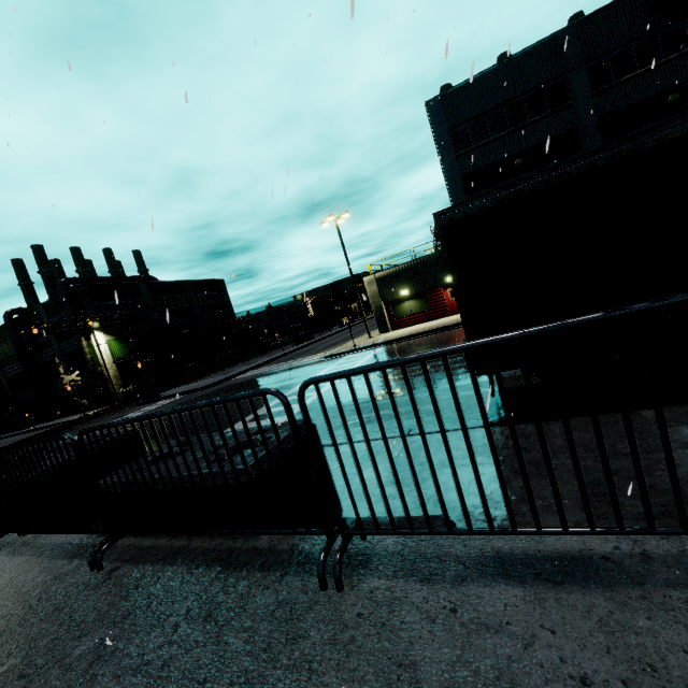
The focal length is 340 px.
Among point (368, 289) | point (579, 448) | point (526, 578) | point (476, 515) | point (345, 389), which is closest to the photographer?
point (526, 578)

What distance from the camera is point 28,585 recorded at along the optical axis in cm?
258

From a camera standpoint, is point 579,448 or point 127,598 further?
point 579,448

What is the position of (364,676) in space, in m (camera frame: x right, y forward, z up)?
(0.08, 1.23, -1.19)

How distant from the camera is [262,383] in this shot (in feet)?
74.7

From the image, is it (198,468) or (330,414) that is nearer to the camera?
(198,468)

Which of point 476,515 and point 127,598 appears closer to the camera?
point 127,598

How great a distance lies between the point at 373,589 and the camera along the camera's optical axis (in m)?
1.59

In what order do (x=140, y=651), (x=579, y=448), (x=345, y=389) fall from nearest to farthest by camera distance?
(x=140, y=651) → (x=579, y=448) → (x=345, y=389)

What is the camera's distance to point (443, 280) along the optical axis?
85.4 ft

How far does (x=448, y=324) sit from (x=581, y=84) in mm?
16206

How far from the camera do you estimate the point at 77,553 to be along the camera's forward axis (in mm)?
2857

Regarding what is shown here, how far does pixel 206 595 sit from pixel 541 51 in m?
30.2

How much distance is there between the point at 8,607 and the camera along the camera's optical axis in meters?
2.36

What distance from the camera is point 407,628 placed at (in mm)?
1361

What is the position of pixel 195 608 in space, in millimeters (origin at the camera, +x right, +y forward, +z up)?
(-787, 1817, -1400)

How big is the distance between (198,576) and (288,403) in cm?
129

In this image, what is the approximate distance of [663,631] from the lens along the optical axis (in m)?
1.10

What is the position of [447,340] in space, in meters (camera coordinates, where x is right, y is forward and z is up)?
(5.33, 17.69, 0.19)

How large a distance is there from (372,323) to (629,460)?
49800mm

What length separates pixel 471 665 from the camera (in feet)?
3.82

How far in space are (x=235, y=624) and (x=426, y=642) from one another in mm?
920

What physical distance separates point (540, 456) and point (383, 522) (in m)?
2.93
